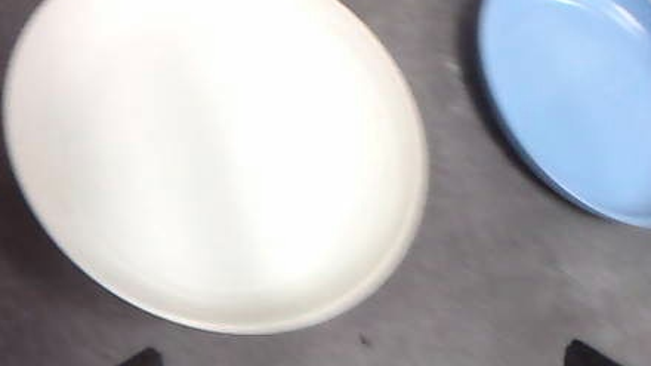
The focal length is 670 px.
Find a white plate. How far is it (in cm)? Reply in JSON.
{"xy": [215, 135], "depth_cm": 34.4}
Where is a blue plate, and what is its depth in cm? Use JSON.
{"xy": [602, 94], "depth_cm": 47.6}
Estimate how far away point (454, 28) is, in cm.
44.4
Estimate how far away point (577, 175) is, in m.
0.44
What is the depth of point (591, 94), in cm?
47.2
